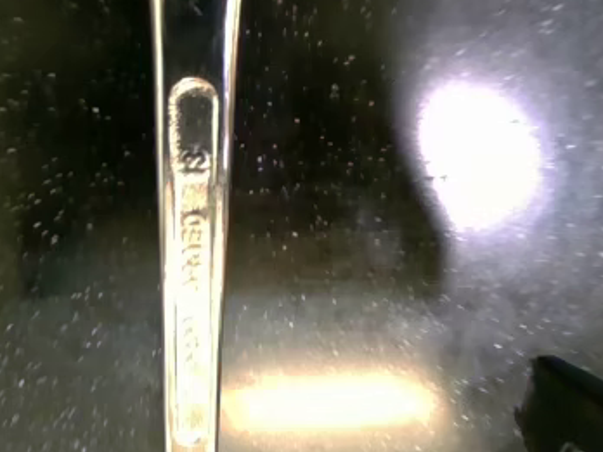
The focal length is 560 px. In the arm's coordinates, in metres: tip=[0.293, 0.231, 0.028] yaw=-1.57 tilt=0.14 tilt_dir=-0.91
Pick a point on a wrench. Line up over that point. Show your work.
Wrench: at (189, 226)
Going straight down, the gripper lands at: (233, 318)
Offset right in the picture ≈ -0.008 m
Offset up in the picture ≈ 0.023 m
Picture right, in the arm's axes = (cos(yaw), sin(yaw)) = (cos(-1.57), sin(-1.57)) = (0.001, -1.000)
Picture up, in the arm's axes = (-sin(yaw), cos(yaw)) = (1.000, 0.001)
Move = offset right × picture right + offset up × picture up = -0.008 × (0.001, -1.000) + 0.023 × (1.000, 0.001) = (0.023, 0.008) m
Goal = tip + move = (0.293, 0.231) + (0.023, 0.008) = (0.316, 0.239) m
Distance to move = √(0.023² + 0.008²) = 0.024 m
Lined up to begin with (within 0.02 m)? 0.024 ≥ 0.02, so no
